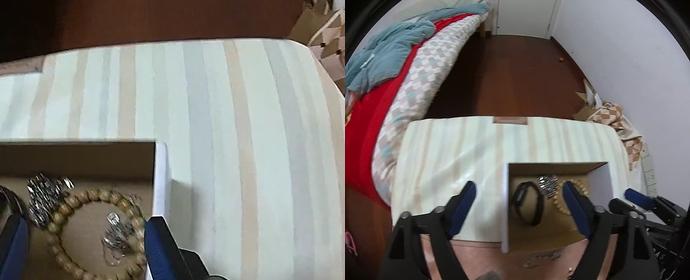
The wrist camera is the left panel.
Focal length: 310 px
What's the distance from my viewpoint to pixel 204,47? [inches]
~10.8 in
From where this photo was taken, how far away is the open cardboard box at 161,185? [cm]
~15.8 cm
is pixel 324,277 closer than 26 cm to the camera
yes
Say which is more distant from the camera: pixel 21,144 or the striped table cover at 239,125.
the striped table cover at 239,125
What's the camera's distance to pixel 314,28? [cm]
~58.5 cm
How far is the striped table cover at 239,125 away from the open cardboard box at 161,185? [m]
~0.109 m
